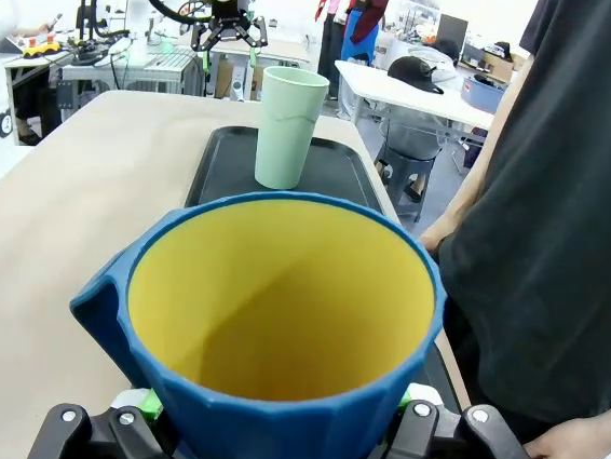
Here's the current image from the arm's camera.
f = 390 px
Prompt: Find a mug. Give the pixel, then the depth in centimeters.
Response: (280, 331), 14cm

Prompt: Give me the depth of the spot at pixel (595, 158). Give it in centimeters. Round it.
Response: 27cm.

